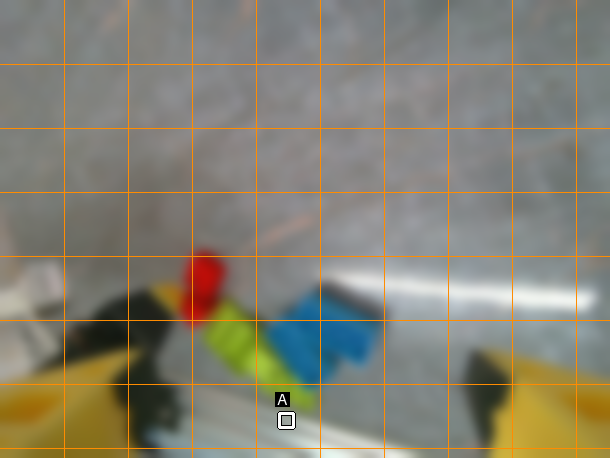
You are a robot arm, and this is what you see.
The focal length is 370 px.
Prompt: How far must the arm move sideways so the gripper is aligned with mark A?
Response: left by 0.9 inches

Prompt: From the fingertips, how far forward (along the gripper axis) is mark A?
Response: ~7.3 inches

